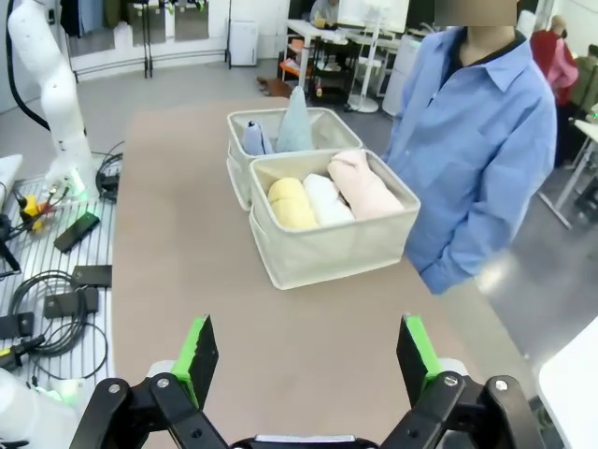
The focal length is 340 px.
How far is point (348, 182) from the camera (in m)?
0.660
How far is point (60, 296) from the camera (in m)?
0.662
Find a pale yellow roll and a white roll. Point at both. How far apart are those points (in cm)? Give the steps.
Pale yellow roll: at (291, 202), depth ≈ 67.1 cm
White roll: at (326, 198), depth ≈ 68.9 cm
Gap in the image plane ≈ 7.1 cm
Depth gap = 68.9 - 67.1 = 1.8 cm
Total distance = √(gap in the image plane² + depth gap²) = √(7.1² + 1.8²) = 7.3 cm
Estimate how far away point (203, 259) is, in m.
0.640
